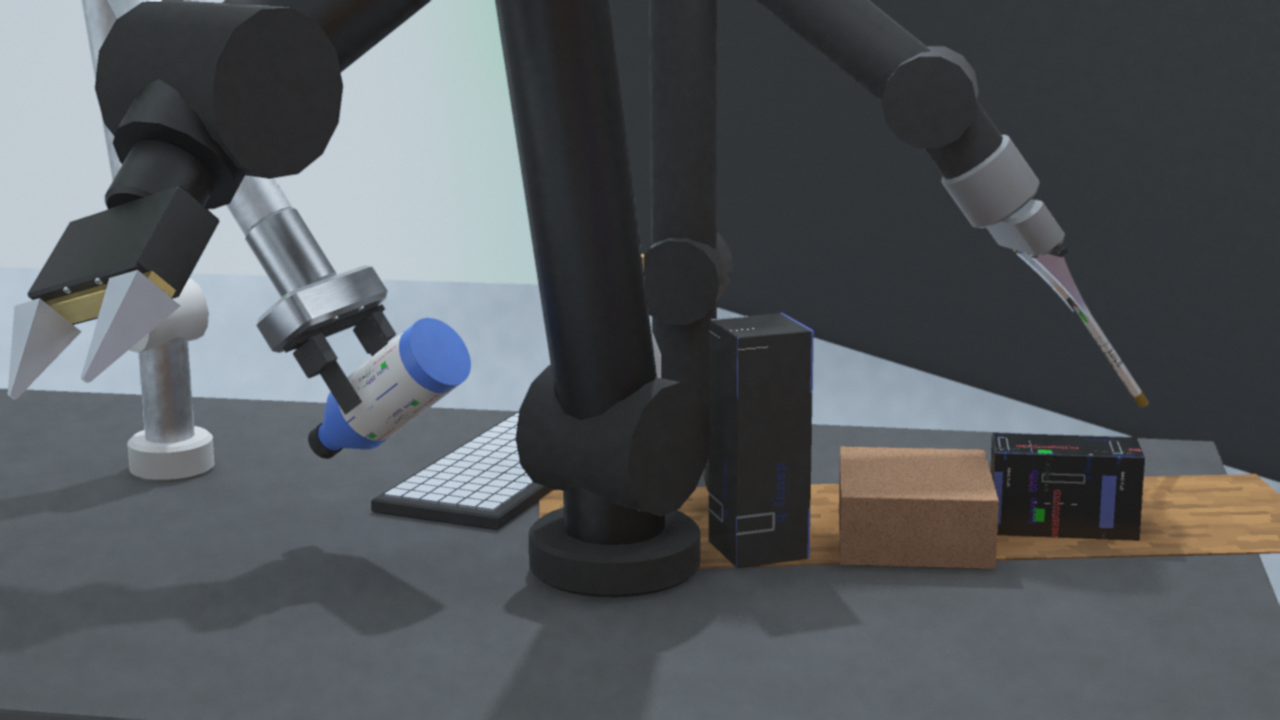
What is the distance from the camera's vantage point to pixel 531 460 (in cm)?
154.2

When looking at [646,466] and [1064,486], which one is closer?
[646,466]

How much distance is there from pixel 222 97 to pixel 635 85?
17.203 feet

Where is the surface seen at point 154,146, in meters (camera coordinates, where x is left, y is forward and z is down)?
(0.303, 1.173, -0.133)

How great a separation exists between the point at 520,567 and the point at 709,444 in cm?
19.2

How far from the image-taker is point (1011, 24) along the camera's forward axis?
192.58 inches

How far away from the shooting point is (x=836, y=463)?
1.849m

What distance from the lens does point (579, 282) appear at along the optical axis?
4.761 feet

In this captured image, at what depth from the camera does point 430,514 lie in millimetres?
1693

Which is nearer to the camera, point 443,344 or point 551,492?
point 443,344

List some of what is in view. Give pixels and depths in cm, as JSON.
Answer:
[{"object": "box", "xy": [760, 438], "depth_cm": 155.0}]

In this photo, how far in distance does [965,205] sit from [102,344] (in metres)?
0.893

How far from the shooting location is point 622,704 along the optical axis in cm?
132.7

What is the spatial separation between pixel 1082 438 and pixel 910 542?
0.208m

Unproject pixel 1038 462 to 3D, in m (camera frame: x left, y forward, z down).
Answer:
(-0.345, 1.623, 0.089)

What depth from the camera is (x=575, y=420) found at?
1506 mm

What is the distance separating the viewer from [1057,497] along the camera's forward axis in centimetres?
162.9

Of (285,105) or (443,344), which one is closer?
(285,105)
